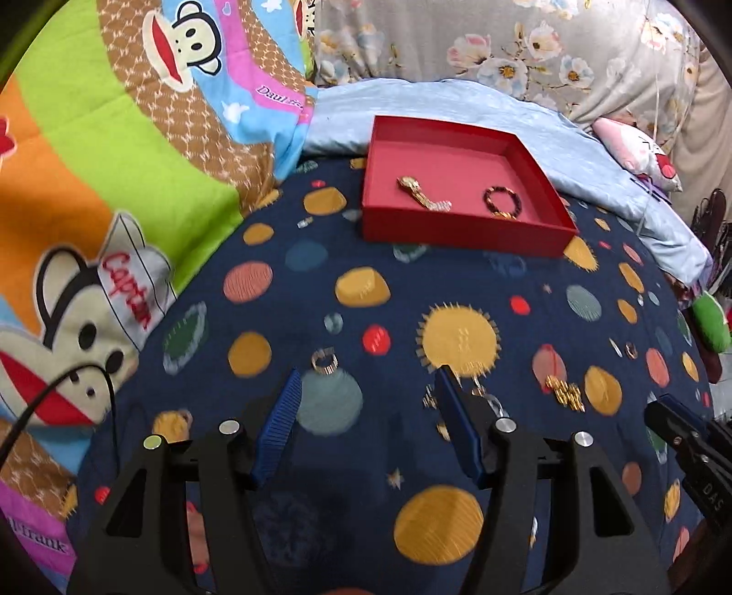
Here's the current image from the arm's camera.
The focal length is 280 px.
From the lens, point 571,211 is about 0.368 m away.
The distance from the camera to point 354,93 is 0.741 m.
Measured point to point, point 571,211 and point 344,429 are 0.474 m apart.
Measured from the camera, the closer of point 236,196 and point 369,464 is point 369,464.
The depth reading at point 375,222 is 0.264 m.
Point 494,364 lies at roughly 0.194 m from the camera.
